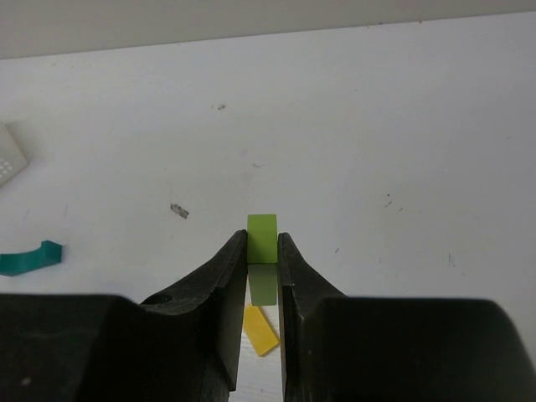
Would a 3 centimeters gap between the fingers be wide enough for the light green block seen at (261, 225)? Yes or no? Yes.
Should the light green block seen at (261, 225) go down or up in the frame in order to reach the yellow block seen at (263, 338)? Down.
To end up at the yellow block seen at (263, 338), does the light green block seen at (261, 225) have to move farther from the camera or closer to it? Farther.
